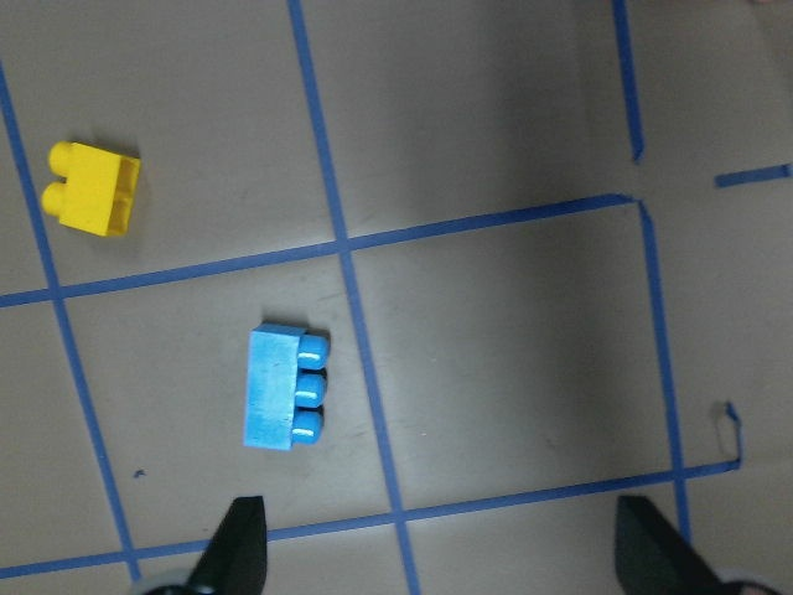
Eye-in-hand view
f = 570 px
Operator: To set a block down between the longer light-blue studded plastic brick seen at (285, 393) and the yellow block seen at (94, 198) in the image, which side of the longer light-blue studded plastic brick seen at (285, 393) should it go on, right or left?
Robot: left
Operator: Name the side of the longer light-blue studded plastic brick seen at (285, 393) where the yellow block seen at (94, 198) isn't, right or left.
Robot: right
